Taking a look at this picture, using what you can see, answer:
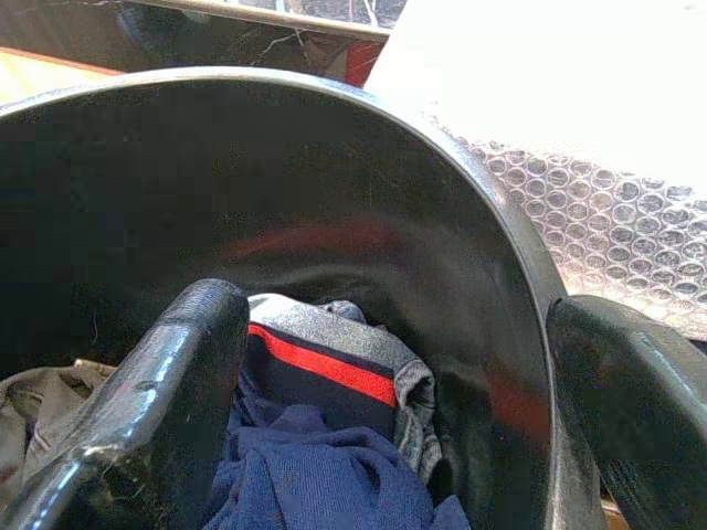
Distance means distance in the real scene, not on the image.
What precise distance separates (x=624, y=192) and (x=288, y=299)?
19.9 cm

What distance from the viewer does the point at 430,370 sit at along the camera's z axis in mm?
255

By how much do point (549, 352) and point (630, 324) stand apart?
0.100 ft

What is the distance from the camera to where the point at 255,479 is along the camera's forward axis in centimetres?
17.5

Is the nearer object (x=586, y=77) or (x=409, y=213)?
(x=586, y=77)

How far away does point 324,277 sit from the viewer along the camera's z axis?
0.944ft

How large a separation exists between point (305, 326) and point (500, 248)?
183 millimetres

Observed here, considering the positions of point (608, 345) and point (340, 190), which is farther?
point (340, 190)

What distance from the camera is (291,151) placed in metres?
0.213

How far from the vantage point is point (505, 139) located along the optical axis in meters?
0.187

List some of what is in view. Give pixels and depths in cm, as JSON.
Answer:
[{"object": "navy garment", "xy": [320, 475], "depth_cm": 17.4}]

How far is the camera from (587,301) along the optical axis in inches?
3.57

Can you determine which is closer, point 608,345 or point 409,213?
point 608,345

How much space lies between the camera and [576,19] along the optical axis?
0.502 feet

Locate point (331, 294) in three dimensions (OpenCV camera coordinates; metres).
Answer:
(-0.017, 0.021, 0.291)

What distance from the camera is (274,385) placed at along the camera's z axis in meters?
0.282

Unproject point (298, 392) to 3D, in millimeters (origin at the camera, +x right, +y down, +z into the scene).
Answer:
(-37, 81, 279)
